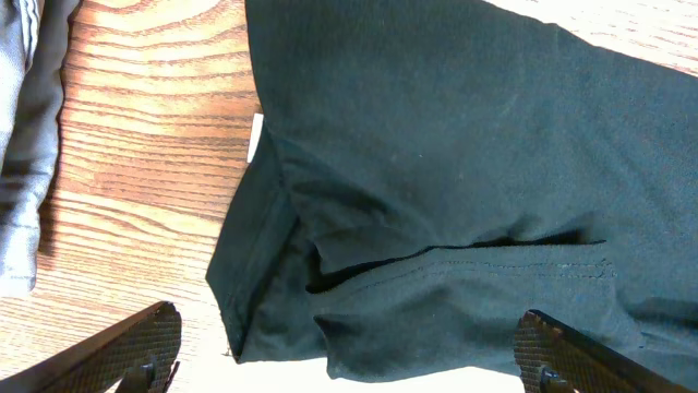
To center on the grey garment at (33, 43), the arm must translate left.
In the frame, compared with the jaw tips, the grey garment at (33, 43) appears higher.
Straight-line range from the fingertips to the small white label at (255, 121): 12.3 centimeters.
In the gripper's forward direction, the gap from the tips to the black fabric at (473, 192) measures 9.6 centimeters.
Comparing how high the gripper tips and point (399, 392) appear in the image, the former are higher.
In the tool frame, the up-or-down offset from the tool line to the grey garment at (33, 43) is 6.6 centimeters up.
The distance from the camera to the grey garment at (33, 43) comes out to 13.7 centimeters.
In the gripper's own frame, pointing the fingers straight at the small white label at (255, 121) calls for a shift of 4.8 centimeters left and 2.7 centimeters up.
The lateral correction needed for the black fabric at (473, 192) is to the right.
